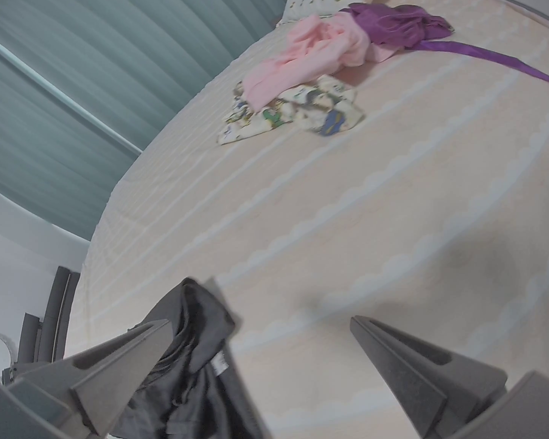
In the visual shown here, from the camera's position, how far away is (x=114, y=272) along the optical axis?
0.446 metres

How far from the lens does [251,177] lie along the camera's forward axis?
28.3 centimetres

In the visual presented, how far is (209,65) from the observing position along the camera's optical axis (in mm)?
1133

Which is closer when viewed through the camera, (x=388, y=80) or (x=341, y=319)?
(x=341, y=319)

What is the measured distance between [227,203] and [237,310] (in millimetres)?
153

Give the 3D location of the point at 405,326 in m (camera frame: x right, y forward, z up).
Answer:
(0.093, 0.112, -0.073)

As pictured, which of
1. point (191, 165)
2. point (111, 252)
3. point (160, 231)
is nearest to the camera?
point (160, 231)

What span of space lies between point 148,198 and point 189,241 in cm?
35.7

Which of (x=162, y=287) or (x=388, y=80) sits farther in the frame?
(x=162, y=287)

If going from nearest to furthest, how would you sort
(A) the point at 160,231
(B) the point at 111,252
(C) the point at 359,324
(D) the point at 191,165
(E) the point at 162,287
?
(C) the point at 359,324
(E) the point at 162,287
(A) the point at 160,231
(D) the point at 191,165
(B) the point at 111,252

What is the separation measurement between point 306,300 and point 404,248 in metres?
0.090

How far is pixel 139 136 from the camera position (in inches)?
51.84

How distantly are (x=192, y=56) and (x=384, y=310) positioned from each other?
1.637 m

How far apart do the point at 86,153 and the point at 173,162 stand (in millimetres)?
1501

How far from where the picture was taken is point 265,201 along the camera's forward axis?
9.54 inches

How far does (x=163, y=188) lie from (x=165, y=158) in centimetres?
22.7

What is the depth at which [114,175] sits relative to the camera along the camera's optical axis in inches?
57.19

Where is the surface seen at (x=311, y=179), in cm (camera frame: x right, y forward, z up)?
(4.2, 22.0, 4.5)

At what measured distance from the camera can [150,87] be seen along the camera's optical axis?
1.092 metres

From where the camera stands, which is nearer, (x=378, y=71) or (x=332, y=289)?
(x=332, y=289)

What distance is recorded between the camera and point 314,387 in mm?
120

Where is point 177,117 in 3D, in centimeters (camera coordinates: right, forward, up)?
(-53.3, 94.7, 57.6)

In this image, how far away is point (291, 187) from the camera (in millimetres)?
231
